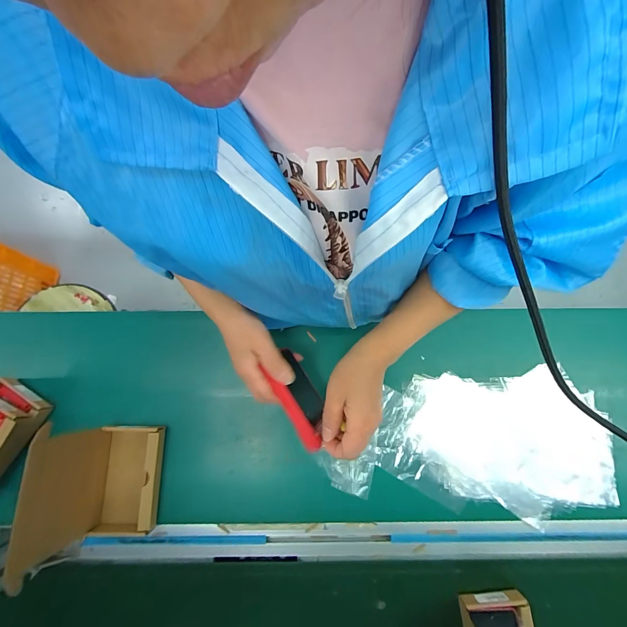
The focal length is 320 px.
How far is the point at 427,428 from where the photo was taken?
462 mm

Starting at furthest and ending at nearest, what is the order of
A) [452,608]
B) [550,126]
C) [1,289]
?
[1,289], [452,608], [550,126]

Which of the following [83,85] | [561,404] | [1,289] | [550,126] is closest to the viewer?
[550,126]

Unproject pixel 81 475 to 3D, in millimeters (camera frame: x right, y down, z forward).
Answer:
(-296, 207, 407)

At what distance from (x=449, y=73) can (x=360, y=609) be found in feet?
1.882

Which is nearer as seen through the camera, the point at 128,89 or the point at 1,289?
the point at 128,89

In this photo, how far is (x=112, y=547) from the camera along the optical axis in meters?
0.434

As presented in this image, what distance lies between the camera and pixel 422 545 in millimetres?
432

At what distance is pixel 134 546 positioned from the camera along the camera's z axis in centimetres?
43.6

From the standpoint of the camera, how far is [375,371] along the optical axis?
32.6 cm

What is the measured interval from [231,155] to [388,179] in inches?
3.29

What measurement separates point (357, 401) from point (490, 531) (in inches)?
12.41

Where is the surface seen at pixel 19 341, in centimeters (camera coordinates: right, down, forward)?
(-44.2, 4.2, 48.1)

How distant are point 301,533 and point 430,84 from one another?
50.9 centimetres

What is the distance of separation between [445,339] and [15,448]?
64.5 centimetres

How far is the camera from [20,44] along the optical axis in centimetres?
15.9

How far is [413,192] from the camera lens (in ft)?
0.535

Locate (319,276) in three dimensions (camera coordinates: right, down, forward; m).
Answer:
(0.005, -0.029, 0.249)

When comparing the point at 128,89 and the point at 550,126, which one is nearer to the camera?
the point at 550,126

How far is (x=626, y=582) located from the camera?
0.450 m

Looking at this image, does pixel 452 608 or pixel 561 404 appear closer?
pixel 452 608

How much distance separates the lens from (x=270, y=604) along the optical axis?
42.4 centimetres
